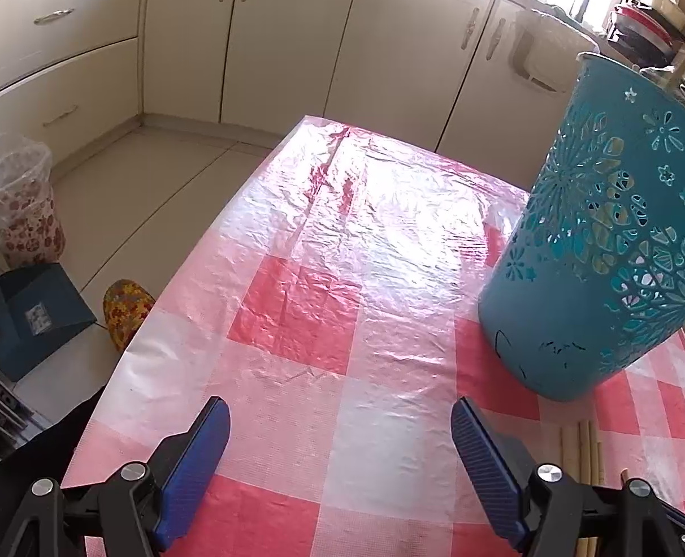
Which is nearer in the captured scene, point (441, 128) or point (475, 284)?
point (475, 284)

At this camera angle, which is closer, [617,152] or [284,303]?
[617,152]

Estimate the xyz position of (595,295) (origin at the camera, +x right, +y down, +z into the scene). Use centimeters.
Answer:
(10.8, 0.5, 11.9)

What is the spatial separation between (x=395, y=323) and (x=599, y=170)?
122 mm

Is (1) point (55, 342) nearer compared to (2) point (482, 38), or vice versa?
(1) point (55, 342)

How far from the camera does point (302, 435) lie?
4.82 inches

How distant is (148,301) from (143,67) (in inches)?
40.69

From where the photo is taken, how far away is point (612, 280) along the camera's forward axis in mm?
111

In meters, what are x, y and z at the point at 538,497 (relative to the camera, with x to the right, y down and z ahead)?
(0.048, 0.051, 0.062)

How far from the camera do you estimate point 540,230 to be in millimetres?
145

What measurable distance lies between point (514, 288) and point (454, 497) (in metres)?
0.11

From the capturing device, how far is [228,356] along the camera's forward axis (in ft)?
0.45

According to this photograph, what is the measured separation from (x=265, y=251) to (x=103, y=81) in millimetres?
1203

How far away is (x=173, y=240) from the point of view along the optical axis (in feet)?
2.58

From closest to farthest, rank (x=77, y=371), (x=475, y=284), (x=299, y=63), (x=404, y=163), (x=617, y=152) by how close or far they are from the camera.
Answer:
(x=617, y=152) < (x=475, y=284) < (x=404, y=163) < (x=77, y=371) < (x=299, y=63)

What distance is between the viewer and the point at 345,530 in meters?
0.10

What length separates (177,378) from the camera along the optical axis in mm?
123

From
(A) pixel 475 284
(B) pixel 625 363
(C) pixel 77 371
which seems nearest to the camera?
(B) pixel 625 363

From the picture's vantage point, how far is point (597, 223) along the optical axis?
0.364 feet

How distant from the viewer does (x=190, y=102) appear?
1068mm

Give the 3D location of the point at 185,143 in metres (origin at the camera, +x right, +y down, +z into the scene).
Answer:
(-0.563, -0.498, 1.103)

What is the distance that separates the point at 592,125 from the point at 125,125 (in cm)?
144.3

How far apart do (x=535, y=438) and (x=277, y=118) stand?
116.3 centimetres
